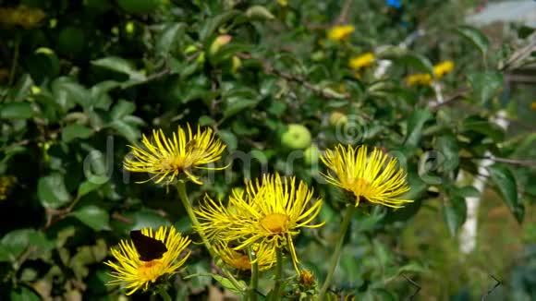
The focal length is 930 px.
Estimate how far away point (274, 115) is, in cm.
141.3
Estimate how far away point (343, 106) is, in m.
1.451
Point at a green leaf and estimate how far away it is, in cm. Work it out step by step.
Pixel: (507, 189)
Endpoints: (495, 164), (522, 221)
Size in pixels = √((522 - 495)² + (221 - 164)²) = 63 px
Real size ≈ 8.9 cm
Distance = focal length × real size / size in pixels = 930 × 8.9 / 63 = 131.4 cm
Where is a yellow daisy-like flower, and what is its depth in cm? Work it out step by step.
Pixel: (261, 214)
Endpoints: (201, 223), (321, 205)
Size in pixels = √((321 - 201)² + (223 - 205)²) = 121 px
Real size ≈ 10.7 cm
Distance = focal length × real size / size in pixels = 930 × 10.7 / 121 = 82.2 cm
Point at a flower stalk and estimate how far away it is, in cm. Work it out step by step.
Pixel: (200, 230)
Endpoints: (176, 185), (238, 290)
Size in pixels = √((238 - 176)² + (290 - 185)²) = 122 px
Real size ≈ 11.2 cm
Distance = focal length × real size / size in pixels = 930 × 11.2 / 122 = 85.4 cm
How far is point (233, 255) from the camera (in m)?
0.873
